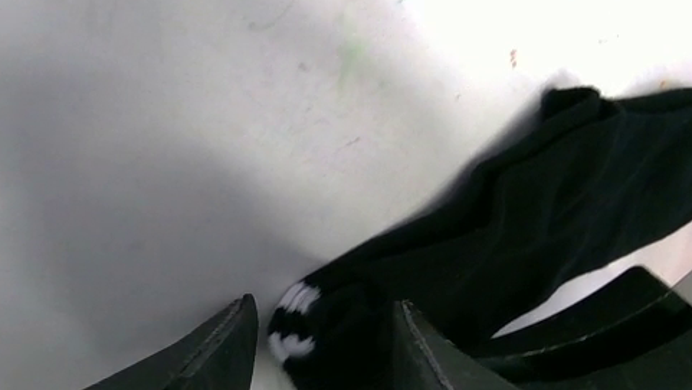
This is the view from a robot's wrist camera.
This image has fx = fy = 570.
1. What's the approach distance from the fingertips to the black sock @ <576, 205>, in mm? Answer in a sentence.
Moving straight along its axis, the tool tip reaches the level of the black sock @ <576, 205> after 68 mm.
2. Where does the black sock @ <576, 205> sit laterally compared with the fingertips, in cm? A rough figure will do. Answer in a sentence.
Measured left/right from the fingertips, the black sock @ <576, 205> sits 9 cm right.
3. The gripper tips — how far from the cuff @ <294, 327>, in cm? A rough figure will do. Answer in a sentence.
The cuff @ <294, 327> is located 1 cm from the end effector's fingertips.
